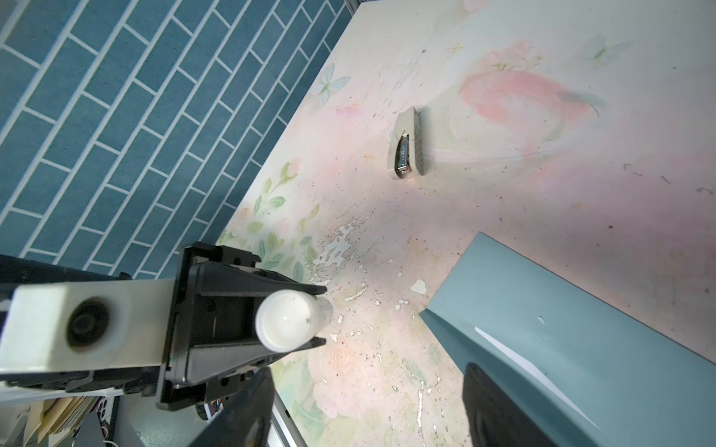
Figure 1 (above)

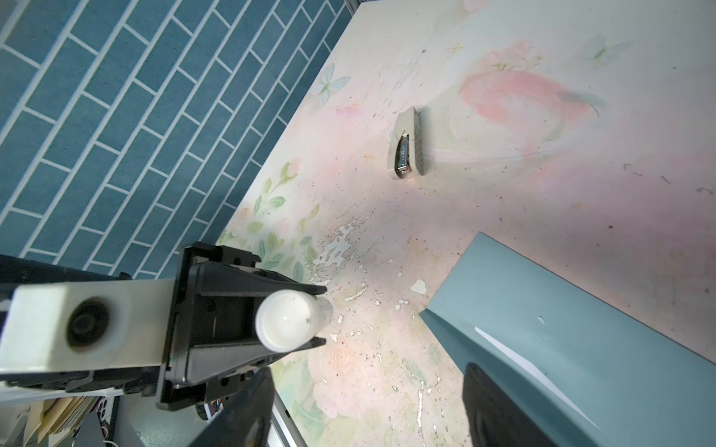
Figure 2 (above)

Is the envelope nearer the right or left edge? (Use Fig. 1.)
right

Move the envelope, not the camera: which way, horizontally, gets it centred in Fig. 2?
left

